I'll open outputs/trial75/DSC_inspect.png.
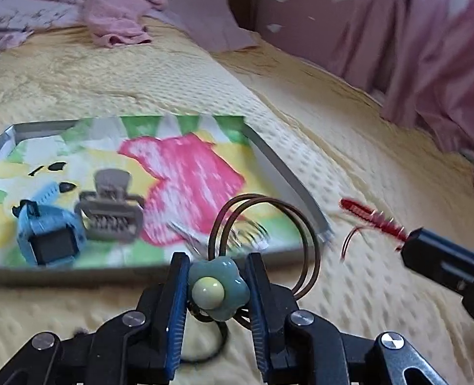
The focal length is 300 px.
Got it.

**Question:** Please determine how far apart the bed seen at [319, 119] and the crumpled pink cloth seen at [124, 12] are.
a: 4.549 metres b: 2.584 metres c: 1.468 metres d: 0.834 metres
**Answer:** d

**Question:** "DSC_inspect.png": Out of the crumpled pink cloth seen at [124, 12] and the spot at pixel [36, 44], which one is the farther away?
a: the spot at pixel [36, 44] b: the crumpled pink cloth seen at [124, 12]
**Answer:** b

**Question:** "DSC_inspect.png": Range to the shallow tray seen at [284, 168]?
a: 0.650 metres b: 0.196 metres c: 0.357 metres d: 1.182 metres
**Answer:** c

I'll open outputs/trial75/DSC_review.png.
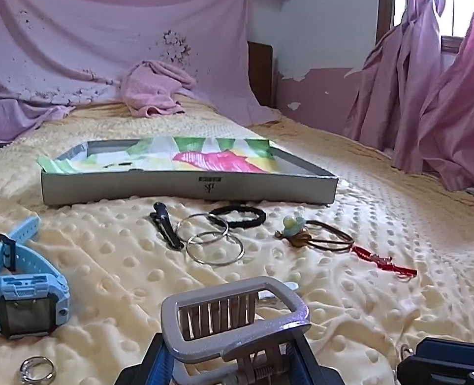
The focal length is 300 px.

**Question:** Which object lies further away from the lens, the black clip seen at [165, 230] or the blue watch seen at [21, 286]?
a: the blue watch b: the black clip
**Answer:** b

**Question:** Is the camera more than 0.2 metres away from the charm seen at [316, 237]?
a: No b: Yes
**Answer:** b

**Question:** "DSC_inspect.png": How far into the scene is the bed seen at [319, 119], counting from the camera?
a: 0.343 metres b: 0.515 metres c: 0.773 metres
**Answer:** c

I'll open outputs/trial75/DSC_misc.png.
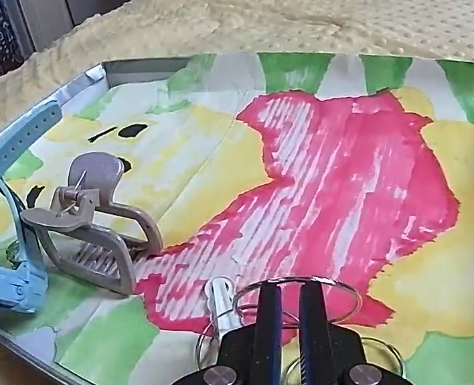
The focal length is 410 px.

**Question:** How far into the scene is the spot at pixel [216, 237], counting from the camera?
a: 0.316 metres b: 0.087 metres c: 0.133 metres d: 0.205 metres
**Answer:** d

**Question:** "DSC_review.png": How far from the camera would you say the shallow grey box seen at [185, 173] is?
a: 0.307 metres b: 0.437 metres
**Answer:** a

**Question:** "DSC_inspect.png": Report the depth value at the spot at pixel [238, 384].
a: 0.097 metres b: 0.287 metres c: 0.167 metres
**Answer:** c

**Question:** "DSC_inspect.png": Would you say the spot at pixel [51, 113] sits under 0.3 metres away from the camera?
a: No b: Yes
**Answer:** a

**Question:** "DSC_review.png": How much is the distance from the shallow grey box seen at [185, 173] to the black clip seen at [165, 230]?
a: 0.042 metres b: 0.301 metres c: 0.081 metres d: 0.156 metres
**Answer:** c

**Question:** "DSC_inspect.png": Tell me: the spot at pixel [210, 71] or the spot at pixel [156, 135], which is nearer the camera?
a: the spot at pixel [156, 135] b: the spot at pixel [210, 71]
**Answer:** a

